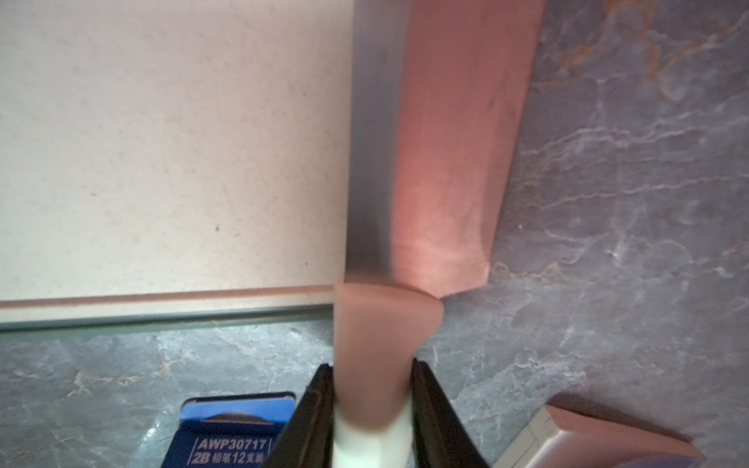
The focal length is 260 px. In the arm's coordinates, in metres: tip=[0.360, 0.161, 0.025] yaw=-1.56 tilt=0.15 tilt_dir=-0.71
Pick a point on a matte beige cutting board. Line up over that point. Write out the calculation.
Matte beige cutting board: at (175, 109)
Where the gripper would land: (371, 380)
Gap right in the picture ~ -0.049 m
Gap up in the picture ~ 0.085 m
Picture right, in the arm's axes = (cos(yaw), sin(yaw)) = (cos(-1.56), sin(-1.56)) = (0.011, -1.000)
Picture up, in the arm's axes = (-sin(yaw), cos(yaw)) = (1.000, 0.011)
Move = gap right * picture right + gap up * picture up = -0.049 * (0.011, -1.000) + 0.085 * (1.000, 0.011) = (0.084, 0.050) m
Goal = tip + move = (0.360, 0.161) + (0.084, 0.050) = (0.444, 0.211) m
Length of the move = sqrt(0.084**2 + 0.050**2) = 0.098 m
Lined up before the move (within 0.02 m)? 0.098 >= 0.02, so no
